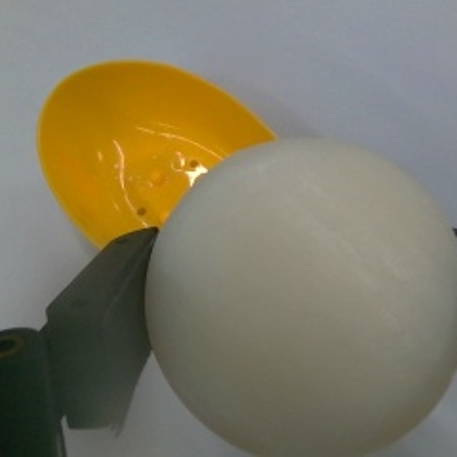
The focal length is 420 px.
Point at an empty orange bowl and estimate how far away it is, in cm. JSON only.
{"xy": [134, 143], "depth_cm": 18.8}
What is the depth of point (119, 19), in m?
0.261
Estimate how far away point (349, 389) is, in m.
0.063
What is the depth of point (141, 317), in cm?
8.2
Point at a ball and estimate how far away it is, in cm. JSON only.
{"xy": [307, 296], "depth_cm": 6.4}
